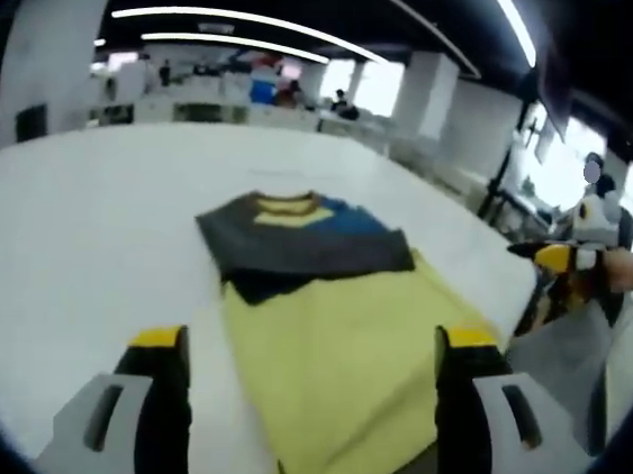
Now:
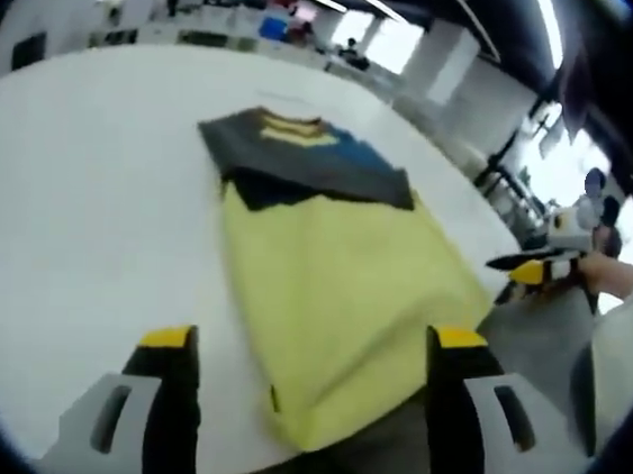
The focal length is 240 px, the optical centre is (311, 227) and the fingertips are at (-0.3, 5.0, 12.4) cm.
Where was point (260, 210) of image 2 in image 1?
[259, 304]
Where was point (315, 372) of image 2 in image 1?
[320, 446]
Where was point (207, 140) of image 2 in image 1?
[205, 234]
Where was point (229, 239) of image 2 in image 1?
[231, 336]
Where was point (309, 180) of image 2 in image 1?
[305, 266]
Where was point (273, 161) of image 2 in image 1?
[269, 253]
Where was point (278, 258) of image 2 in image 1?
[279, 349]
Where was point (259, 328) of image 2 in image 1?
[264, 413]
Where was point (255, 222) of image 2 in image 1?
[255, 317]
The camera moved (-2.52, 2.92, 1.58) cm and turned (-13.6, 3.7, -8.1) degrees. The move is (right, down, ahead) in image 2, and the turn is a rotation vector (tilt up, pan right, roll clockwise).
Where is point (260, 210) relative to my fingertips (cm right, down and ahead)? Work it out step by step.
In image 1: (259, 304)
Lens distortion: too large to triangulate
Estimated depth ≈ 21.8 cm
Right of the camera = (x − centre x) × depth / focal length = (260 − 311) × 21.8 / 240 = -4.6 cm
Down from the camera = (y − centre y) × depth / focal length = (210 − 227) × 21.8 / 240 = -1.5 cm
From the fingertips = (right, down, depth) − fingertips = (-4.6, -1.5, 21.8) − (-0.3, 5.0, 12.4) = (-4.3, -6.5, 9.4) cm
Is that point where the fingertips would close? no
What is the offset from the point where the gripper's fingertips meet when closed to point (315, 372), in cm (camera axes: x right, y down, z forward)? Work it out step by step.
In image 1: (320, 446)
Lens distortion: too large to triangulate
Estimated depth ≈ 13.6 cm
Right of the camera ≈ 0.3 cm
Down from the camera ≈ 9.4 cm
From the fingertips = (right, down, depth) − fingertips = (0.3, 9.4, 13.6) − (-0.3, 5.0, 12.4) = (0.6, 4.4, 1.2) cm
Is that point where the fingertips would close? no
